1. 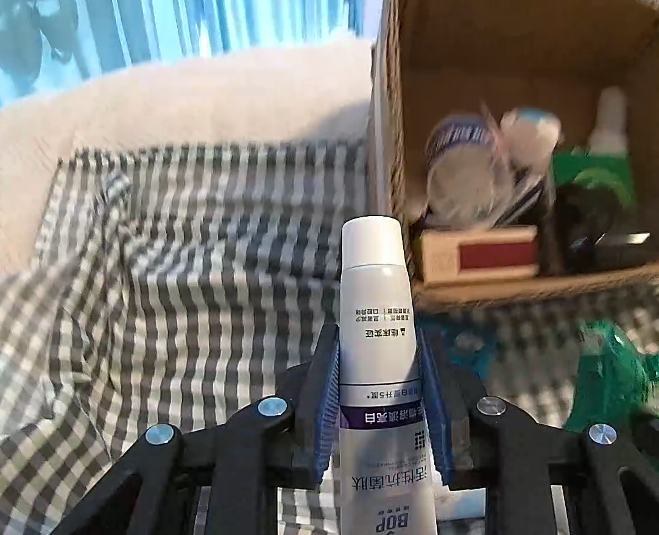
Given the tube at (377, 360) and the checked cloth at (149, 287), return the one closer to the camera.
The tube
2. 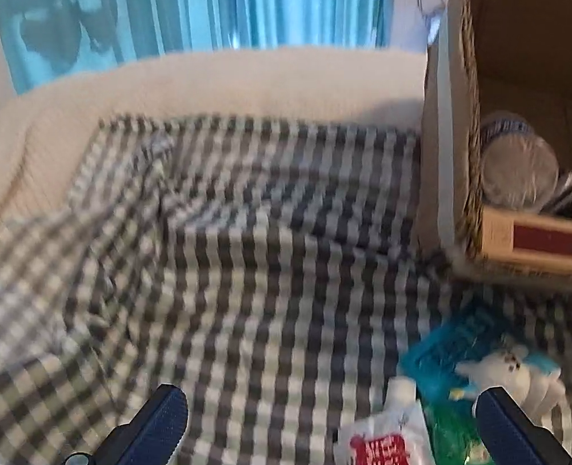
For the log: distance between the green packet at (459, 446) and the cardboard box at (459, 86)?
0.200 m
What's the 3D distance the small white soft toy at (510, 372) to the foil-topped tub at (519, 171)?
0.134 m
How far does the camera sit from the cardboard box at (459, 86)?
0.170 m
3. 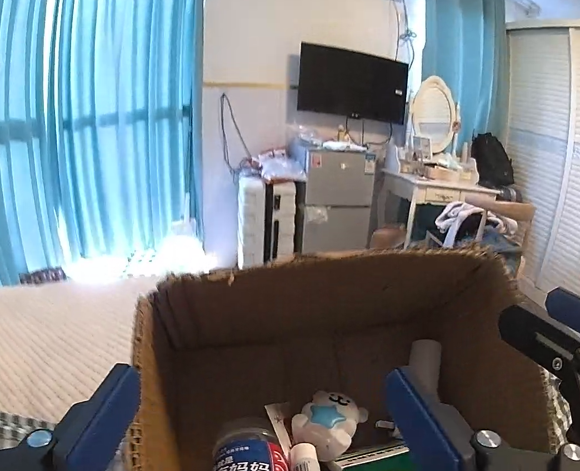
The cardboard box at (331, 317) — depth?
0.282 m
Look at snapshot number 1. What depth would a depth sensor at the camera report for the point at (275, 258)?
0.293 m
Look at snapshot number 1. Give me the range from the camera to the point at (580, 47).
0.242 m
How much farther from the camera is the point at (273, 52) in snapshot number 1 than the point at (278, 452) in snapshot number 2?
0.287 m
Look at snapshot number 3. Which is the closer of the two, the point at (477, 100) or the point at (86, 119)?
The point at (86, 119)
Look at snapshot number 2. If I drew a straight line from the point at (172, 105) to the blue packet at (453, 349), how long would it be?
0.382 m
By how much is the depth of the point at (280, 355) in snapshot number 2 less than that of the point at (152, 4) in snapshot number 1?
1.008 m
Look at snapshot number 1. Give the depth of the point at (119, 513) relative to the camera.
0.053 m
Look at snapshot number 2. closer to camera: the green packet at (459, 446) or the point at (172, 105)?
The green packet at (459, 446)
